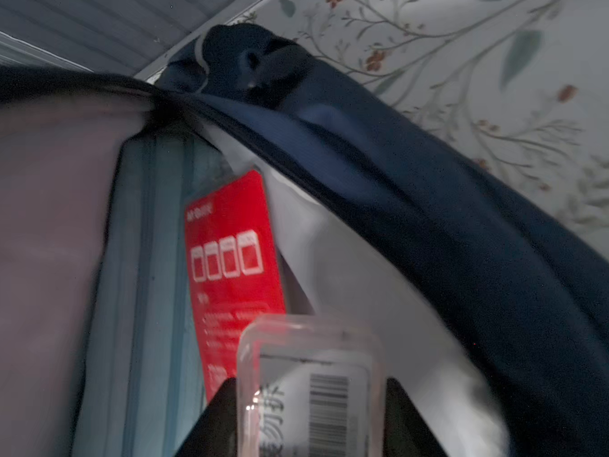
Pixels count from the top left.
Operator: Which is the more faraway one, the surface at (514, 54) or the surface at (441, 10)?
[A] the surface at (441, 10)
[B] the surface at (514, 54)
Robot: [A]
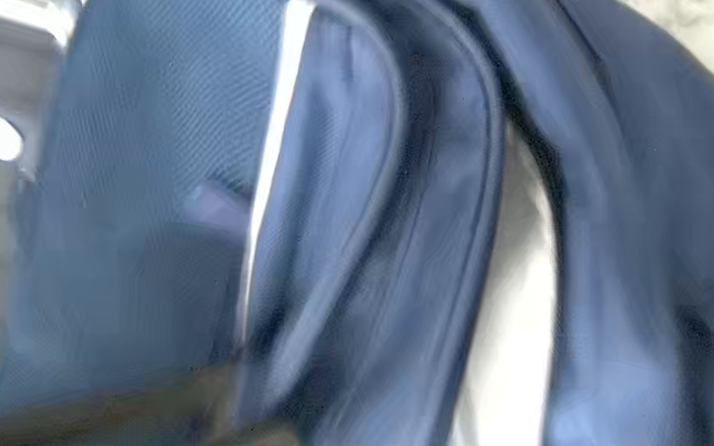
Operator: Which is the more faraway one, the surface at (605, 91) or the surface at (147, 155)?
[A] the surface at (147, 155)
[B] the surface at (605, 91)
Robot: [A]
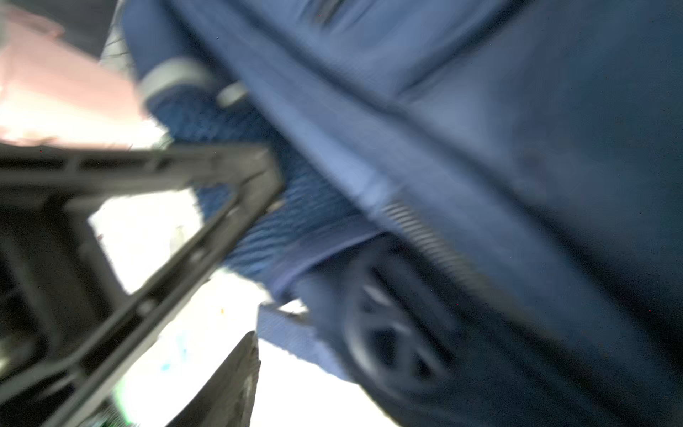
Operator: Which is the more faraway one, the surface at (83, 129) or the surface at (401, 413)?
[A] the surface at (83, 129)
[B] the surface at (401, 413)
Robot: [A]
